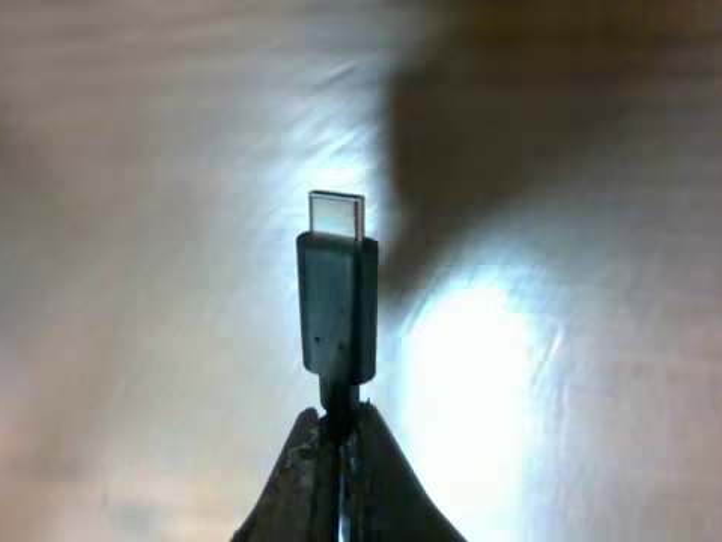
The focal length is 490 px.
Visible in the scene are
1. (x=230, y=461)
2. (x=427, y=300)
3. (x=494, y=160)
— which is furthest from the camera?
(x=230, y=461)

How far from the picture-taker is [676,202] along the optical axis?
0.081m

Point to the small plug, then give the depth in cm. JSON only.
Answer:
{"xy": [339, 303], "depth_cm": 8.4}

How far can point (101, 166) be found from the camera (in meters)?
0.106

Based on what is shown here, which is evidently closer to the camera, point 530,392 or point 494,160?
point 494,160

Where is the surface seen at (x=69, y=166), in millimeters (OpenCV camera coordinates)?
(-68, -24, 108)

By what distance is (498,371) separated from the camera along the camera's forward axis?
0.364ft

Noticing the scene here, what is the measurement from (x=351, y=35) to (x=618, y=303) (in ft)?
0.223

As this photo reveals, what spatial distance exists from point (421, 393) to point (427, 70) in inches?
2.96

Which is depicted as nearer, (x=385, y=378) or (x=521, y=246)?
(x=521, y=246)

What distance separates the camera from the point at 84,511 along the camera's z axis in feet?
0.750

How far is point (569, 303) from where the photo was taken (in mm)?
97

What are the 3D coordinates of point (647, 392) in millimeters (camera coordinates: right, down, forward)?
(58, 25, 104)

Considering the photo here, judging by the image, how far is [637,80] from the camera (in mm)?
73

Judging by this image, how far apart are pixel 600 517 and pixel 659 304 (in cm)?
6.8

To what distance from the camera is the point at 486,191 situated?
8.8 cm

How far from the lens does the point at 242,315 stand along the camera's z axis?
121mm
